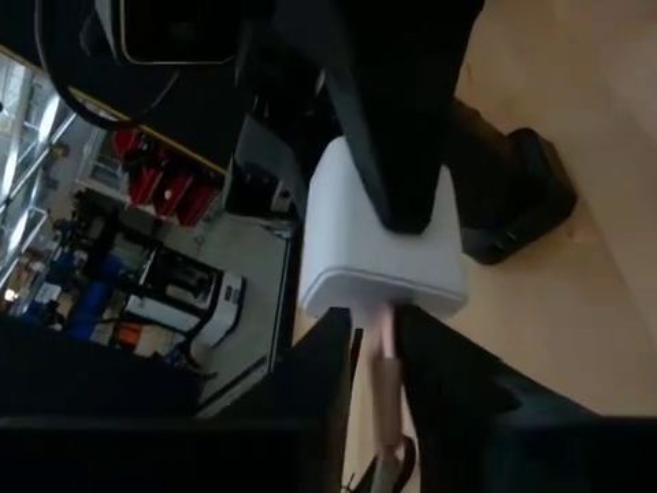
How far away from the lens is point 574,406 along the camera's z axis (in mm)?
61

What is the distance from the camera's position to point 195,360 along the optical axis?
3860mm

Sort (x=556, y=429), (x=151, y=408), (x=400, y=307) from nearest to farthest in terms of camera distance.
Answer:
(x=556, y=429) → (x=400, y=307) → (x=151, y=408)

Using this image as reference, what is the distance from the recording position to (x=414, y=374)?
0.090 m

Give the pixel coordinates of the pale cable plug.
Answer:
[379,370]

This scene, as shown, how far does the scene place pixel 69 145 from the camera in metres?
4.566

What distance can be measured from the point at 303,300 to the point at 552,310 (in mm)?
202

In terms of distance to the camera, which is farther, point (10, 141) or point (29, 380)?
point (10, 141)

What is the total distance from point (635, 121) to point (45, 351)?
3.416 metres

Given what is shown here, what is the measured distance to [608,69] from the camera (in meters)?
0.296

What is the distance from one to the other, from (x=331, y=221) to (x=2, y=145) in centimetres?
541.0

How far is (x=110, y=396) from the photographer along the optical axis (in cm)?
302.6

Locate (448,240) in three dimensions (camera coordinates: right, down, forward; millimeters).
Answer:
(30, -1, 110)

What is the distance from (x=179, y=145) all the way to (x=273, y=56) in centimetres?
139.6

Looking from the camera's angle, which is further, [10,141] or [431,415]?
[10,141]

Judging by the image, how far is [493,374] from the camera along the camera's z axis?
0.231ft

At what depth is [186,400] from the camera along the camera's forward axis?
3.380 meters

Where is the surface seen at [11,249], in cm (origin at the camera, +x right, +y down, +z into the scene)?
(-315.3, 3.5, 439.1)
